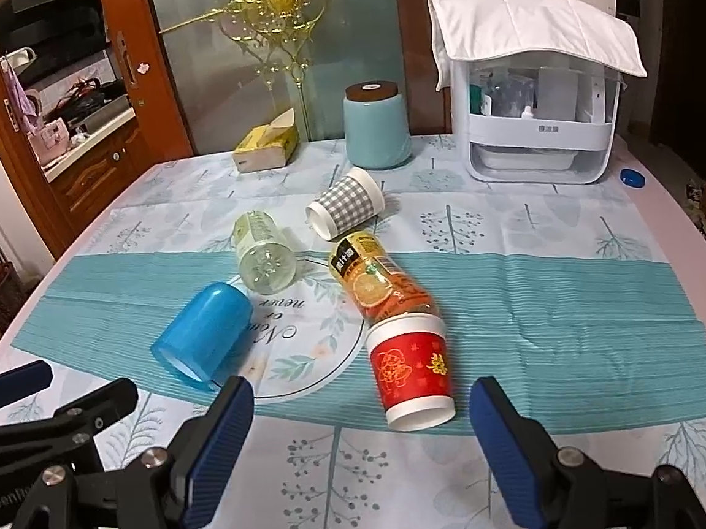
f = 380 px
Input: Looking at this photo, which side of the orange juice bottle @ column 382, row 290 holds the blue plastic cup @ column 205, row 331, left or right?
Output: left
Input: If the blue plastic cup @ column 205, row 331 started tipping sideways toward the red paper cup @ column 409, row 359, which side of the blue plastic cup @ column 205, row 331, left or right as the camera sees it, would need a brace?
Output: right
Input: If a gradient fades the image to black at its bottom edge, which of the grey checked paper cup @ column 354, row 198 or the orange juice bottle @ column 382, row 290 would be dimmed more?
Output: the orange juice bottle
Input: If the robot turned its wrist camera as little as possible so that the towel @ column 487, row 22 just slipped out of view, would it turn left or right?
Output: left
